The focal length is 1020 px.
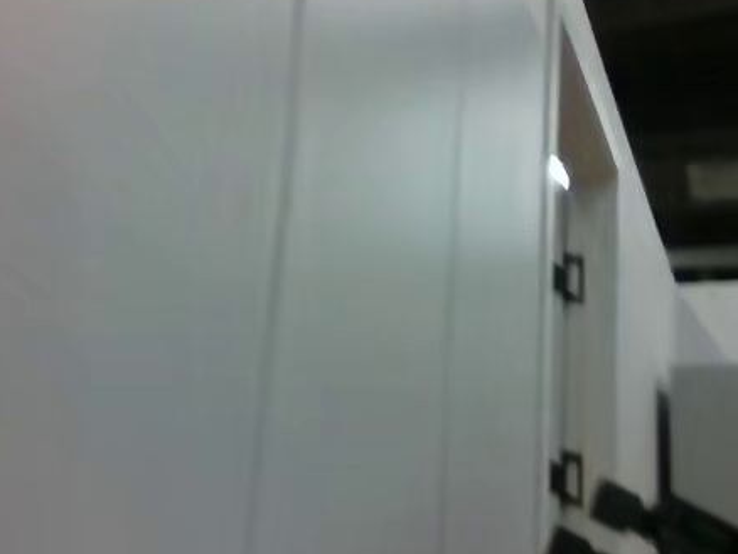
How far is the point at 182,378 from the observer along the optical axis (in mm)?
429

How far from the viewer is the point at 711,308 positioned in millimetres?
2064

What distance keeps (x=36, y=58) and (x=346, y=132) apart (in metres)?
0.254

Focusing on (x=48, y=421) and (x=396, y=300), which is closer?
(x=48, y=421)

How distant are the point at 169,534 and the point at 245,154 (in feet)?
0.585

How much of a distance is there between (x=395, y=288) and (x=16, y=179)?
337mm

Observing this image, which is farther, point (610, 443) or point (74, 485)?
point (610, 443)

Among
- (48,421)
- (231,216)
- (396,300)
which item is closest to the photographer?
(48,421)

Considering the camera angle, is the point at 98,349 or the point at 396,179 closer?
the point at 98,349

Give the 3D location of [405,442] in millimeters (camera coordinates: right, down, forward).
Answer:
(23, 106, 660)

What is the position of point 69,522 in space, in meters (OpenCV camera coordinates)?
(-0.108, 0.089, 0.364)

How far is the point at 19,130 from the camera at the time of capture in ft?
1.138

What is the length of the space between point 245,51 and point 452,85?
30.0cm

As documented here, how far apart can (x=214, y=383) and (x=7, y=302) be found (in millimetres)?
130

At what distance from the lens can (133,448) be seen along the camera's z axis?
39.9cm

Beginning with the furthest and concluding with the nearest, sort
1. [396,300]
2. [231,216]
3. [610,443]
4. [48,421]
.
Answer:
[610,443]
[396,300]
[231,216]
[48,421]

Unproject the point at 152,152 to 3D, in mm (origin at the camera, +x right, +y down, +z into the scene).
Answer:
(-88, -51, 415)

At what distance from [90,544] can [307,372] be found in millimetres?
184

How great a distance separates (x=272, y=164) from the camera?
19.93 inches

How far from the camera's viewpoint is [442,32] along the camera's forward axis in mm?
742

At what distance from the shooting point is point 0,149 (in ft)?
1.113

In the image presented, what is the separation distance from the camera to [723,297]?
81.60 inches

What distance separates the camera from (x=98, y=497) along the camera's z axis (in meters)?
0.379
